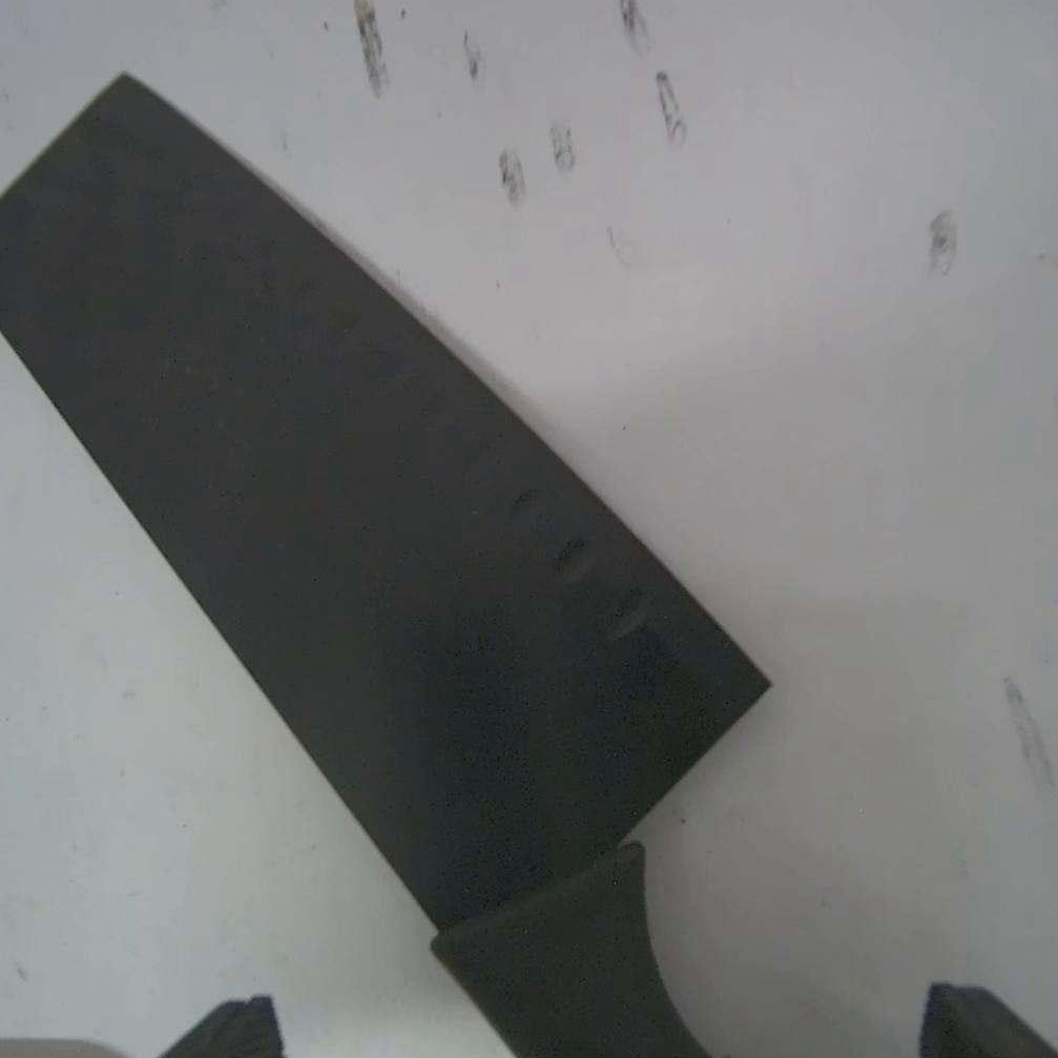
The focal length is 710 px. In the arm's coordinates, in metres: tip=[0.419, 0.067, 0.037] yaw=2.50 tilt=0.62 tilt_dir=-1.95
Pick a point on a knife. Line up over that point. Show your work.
Knife: pixel (361, 504)
Spot straight below the gripper: (554, 975)
Gap right in the picture: about -0.036 m
Gap up in the picture: about 0.070 m
Picture right, in the arm's axes = (cos(yaw), sin(yaw)) = (cos(2.50), sin(2.50)) = (-0.801, 0.598)
Picture up, in the arm's axes = (-sin(yaw), cos(yaw)) = (-0.598, -0.801)
Move = gap right * picture right + gap up * picture up = -0.036 * (-0.801, 0.598) + 0.070 * (-0.598, -0.801) = (-0.013, -0.078) m
Goal = tip + move = (0.419, 0.067) + (-0.013, -0.078) = (0.406, -0.011) m
Length of the move = sqrt((-0.013)^2 + (-0.078)^2) = 0.079 m
Lined up before moving (within 0.02 m)? 0.079 >= 0.02, so no
